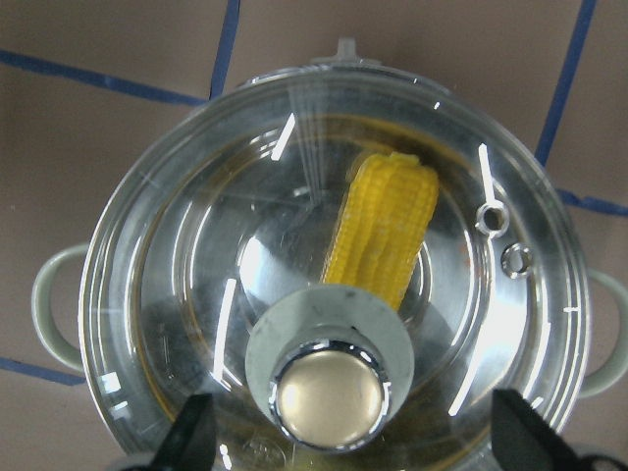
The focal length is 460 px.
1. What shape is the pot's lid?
The lid is round.
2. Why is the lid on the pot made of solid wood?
The lid isn't wood; it is clear and see-through.
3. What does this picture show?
A pot with a clear lid and a yellow, corn-like object inside sits on a brownish surface marked with dark blue lines, with dark gripper fingers at the bottom edge.
